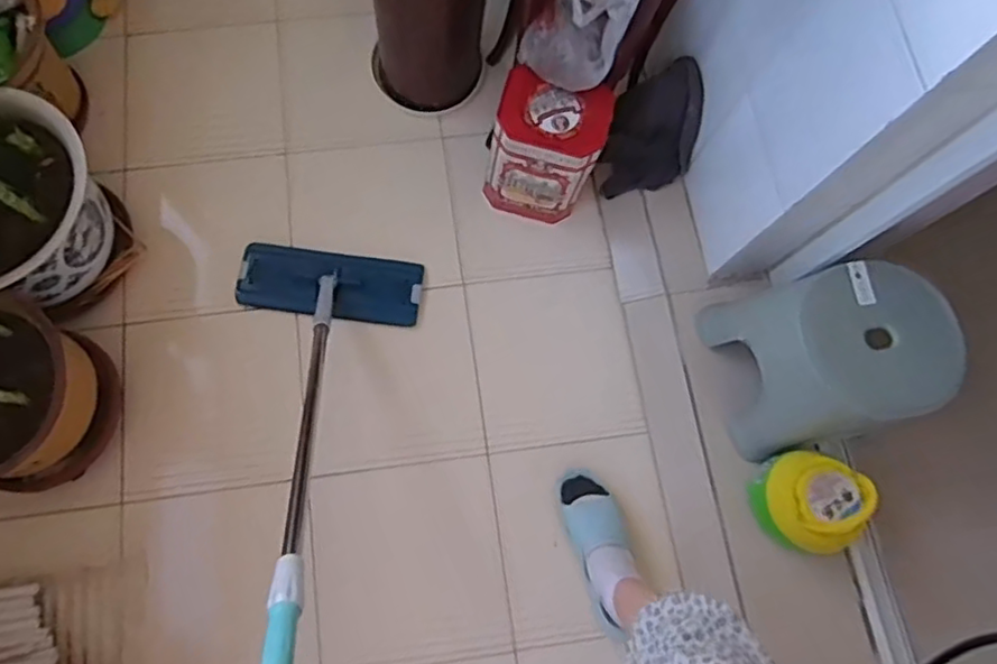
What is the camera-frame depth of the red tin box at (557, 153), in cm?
123.5
